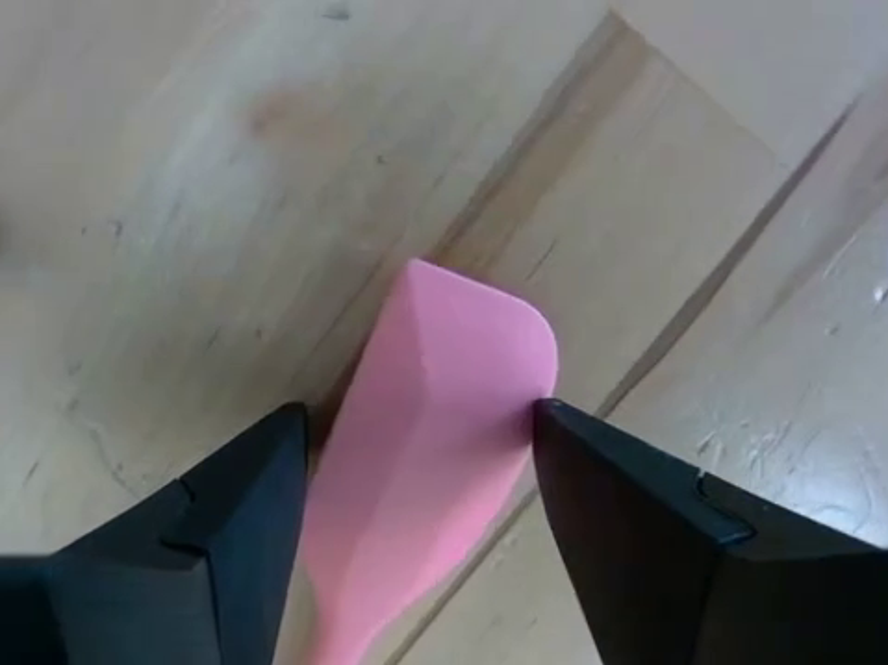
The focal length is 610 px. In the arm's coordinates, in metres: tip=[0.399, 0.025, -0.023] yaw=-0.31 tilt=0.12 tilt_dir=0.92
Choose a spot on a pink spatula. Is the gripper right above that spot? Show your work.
Pink spatula: at (425, 445)
Where the gripper would land: (433, 433)
Error right in the picture ≈ -0.004 m
Error up in the picture ≈ 0.006 m
Picture right, in the arm's axes = (cos(yaw), sin(yaw)) = (cos(-0.31), sin(-0.31)) = (0.952, -0.305)
Picture up, in the arm's axes = (-sin(yaw), cos(yaw)) = (0.305, 0.952)
Move = error right × picture right + error up × picture up = -0.004 × (0.952, -0.305) + 0.006 × (0.305, 0.952) = (-0.002, 0.007) m
Target = tip + move = (0.399, 0.025) + (-0.002, 0.007) = (0.397, 0.032) m
Distance to move = √((-0.002)² + 0.007²) = 0.007 m
Lined up (within 0.02 m)? 0.007 < 0.02, so yes
